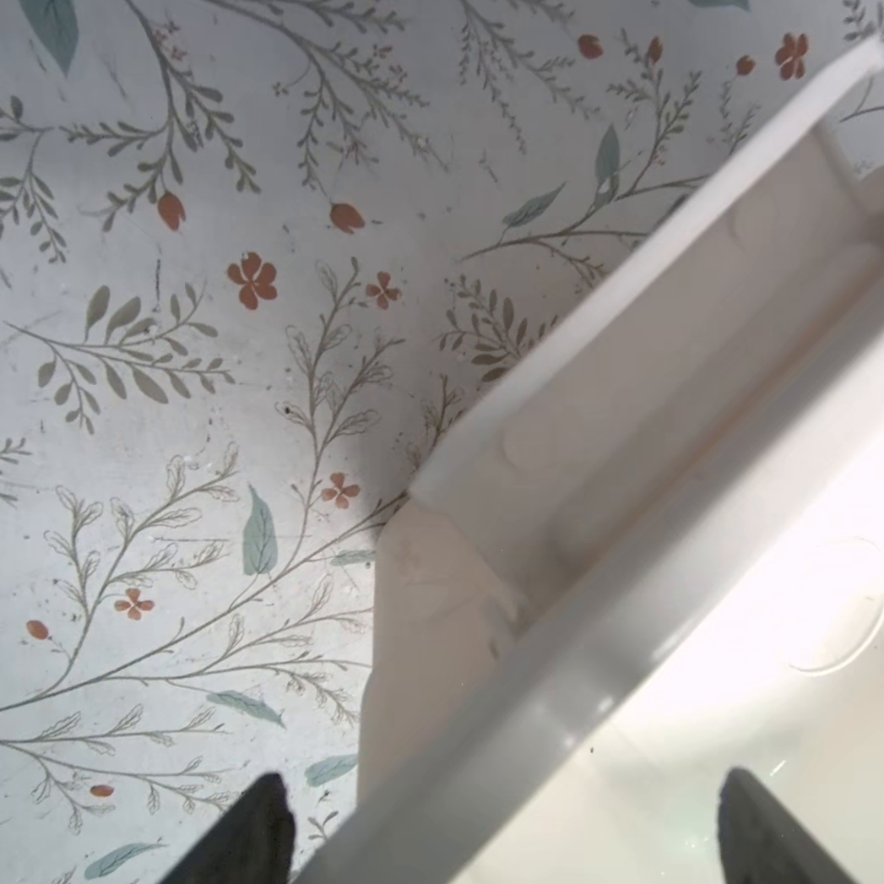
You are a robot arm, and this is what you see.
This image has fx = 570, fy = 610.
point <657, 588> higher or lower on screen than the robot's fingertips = higher
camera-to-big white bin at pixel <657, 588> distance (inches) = 2.9
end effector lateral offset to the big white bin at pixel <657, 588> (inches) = 0.8 right
